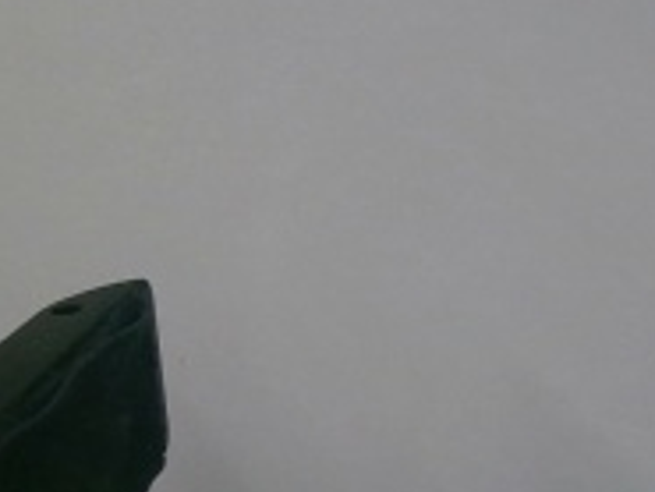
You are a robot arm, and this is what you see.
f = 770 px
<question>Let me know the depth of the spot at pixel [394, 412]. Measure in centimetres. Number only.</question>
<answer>16.6</answer>
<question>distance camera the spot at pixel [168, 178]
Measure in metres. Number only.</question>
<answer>0.203</answer>
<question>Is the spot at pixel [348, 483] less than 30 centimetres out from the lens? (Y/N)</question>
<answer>Y</answer>
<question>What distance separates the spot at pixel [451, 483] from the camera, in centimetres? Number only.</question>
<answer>15.6</answer>
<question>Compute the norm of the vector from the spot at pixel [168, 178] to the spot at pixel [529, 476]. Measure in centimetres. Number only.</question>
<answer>11.5</answer>
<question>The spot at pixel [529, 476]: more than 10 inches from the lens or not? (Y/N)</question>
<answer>N</answer>
